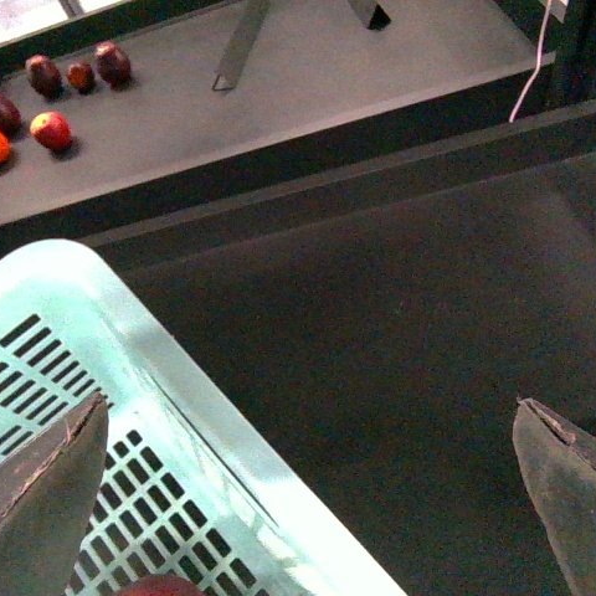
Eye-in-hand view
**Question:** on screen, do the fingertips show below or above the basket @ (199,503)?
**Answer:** above

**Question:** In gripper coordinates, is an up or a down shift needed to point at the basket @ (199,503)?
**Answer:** down

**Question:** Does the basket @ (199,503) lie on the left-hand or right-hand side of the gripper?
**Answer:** left

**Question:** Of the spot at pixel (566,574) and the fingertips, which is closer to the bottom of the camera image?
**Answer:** the spot at pixel (566,574)

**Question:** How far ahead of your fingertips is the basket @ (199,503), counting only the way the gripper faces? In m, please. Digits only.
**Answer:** 0.175

